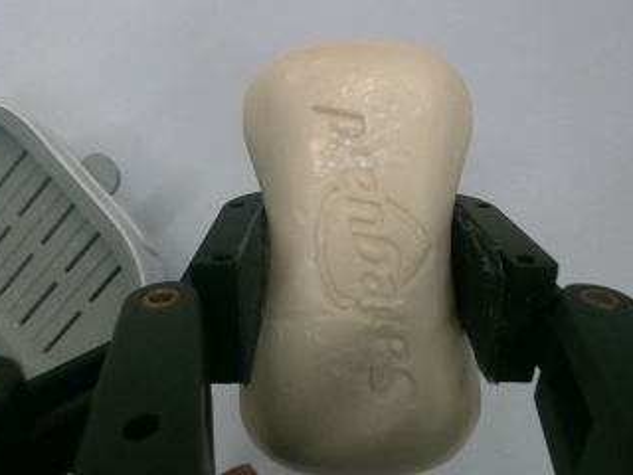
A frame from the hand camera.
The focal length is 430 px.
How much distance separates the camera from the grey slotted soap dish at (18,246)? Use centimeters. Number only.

18.4

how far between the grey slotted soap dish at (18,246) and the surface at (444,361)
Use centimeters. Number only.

18.1

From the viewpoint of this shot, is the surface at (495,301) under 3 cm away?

no

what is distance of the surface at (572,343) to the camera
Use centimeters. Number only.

6.6

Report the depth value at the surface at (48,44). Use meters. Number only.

0.235

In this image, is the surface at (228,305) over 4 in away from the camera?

no

